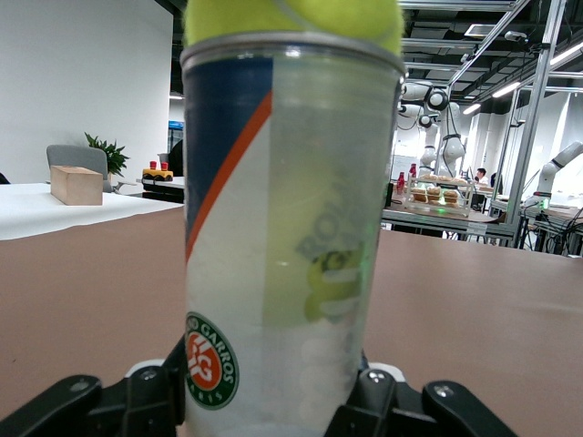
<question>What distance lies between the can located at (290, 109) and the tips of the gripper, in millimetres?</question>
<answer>118 millimetres</answer>
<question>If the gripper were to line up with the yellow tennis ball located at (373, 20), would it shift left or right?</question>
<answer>right</answer>
